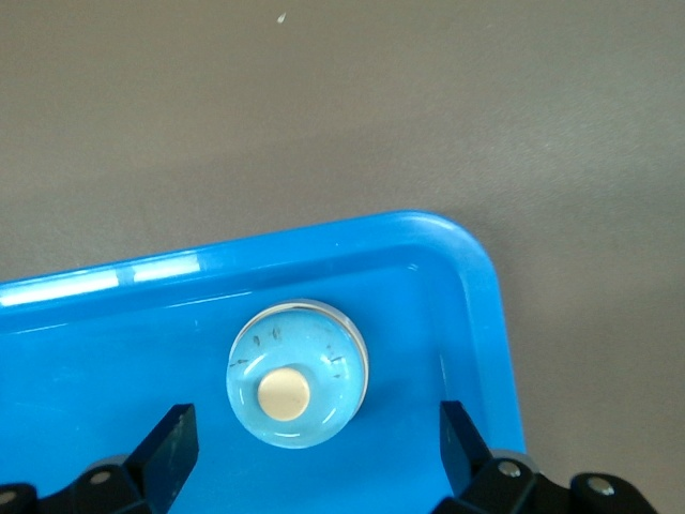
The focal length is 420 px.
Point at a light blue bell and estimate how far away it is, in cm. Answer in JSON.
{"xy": [298, 371], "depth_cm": 15.8}
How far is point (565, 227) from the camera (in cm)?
19.3
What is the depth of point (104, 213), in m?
0.205
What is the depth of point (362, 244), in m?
0.165
